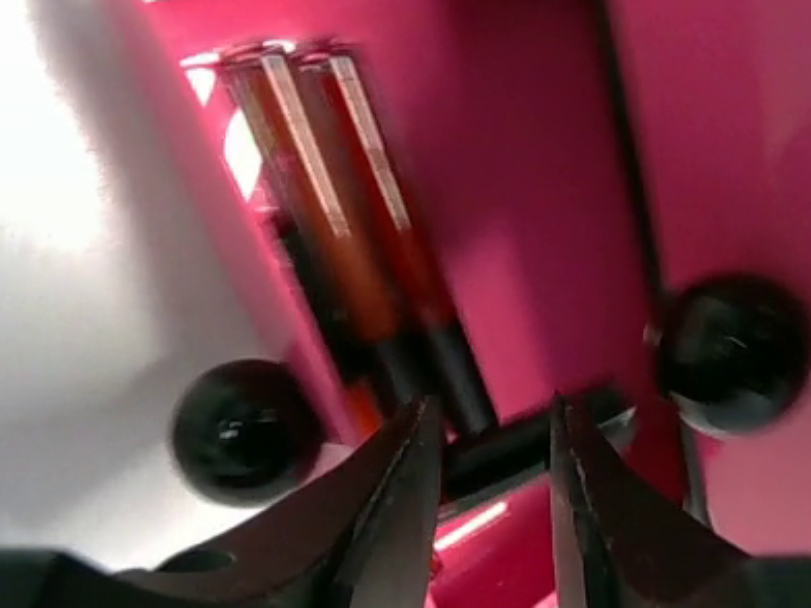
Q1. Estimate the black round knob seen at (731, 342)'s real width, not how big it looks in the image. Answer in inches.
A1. Around 1.1 inches.

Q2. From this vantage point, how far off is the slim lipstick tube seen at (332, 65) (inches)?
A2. Around 6.5 inches.

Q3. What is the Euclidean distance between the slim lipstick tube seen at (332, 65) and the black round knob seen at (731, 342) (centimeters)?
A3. Around 9.7 centimeters.

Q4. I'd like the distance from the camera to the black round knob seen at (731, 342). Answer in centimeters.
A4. Around 14.2 centimeters.

